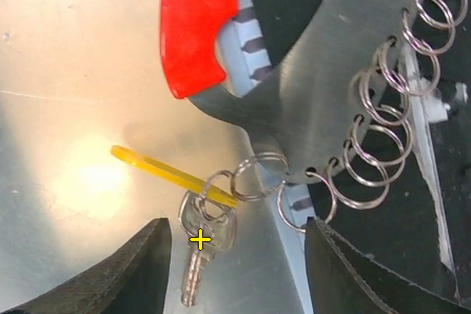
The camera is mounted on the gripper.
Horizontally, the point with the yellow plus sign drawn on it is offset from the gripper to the left.
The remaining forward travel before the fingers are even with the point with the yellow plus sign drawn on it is 1.7 cm.
